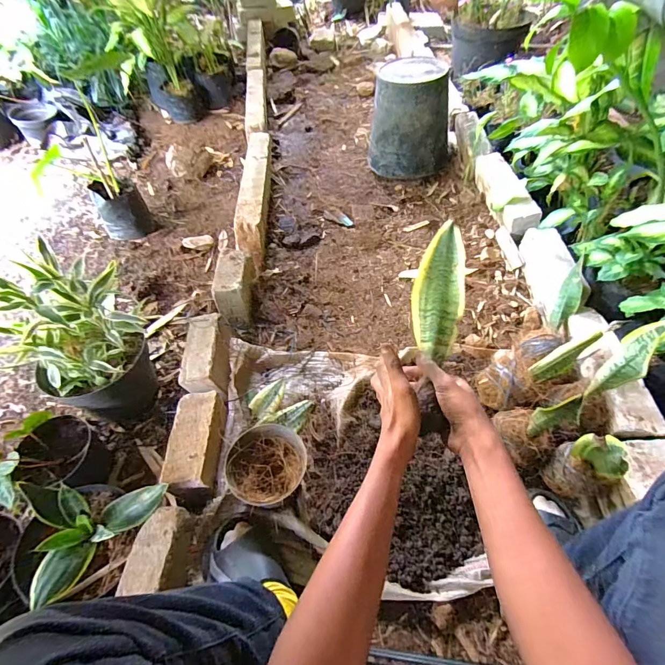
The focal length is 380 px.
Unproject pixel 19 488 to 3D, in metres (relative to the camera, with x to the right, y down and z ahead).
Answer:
(-0.498, 0.247, 0.611)

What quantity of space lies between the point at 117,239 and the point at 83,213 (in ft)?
0.674

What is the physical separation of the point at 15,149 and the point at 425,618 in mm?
2180

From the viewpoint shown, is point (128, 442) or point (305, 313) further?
point (305, 313)

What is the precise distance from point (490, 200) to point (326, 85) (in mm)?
1269

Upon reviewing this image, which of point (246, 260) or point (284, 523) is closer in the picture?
point (284, 523)

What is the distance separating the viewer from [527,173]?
1.168 meters

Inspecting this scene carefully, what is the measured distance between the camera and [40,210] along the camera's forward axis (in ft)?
4.602

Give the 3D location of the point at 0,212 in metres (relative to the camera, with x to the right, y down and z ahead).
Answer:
(-1.191, -0.430, 1.379)

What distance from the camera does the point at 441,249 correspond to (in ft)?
1.778

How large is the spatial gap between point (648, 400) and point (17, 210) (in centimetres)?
194.1

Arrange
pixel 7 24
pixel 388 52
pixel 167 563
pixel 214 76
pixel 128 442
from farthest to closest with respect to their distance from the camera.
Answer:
pixel 388 52 → pixel 214 76 → pixel 7 24 → pixel 128 442 → pixel 167 563

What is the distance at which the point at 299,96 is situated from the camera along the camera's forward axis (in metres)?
1.966

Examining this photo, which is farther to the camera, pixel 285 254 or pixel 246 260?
pixel 285 254

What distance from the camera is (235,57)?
221.9 cm

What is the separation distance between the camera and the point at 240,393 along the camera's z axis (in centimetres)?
86.3

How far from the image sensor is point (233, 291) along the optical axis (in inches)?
38.05

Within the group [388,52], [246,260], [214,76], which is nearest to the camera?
[246,260]

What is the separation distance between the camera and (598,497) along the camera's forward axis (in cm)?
71.0

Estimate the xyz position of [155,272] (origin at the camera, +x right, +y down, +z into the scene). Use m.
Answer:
(-0.563, -0.192, 1.222)

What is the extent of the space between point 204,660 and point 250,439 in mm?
389

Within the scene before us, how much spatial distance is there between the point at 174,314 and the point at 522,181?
1094mm

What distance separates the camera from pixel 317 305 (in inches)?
43.58
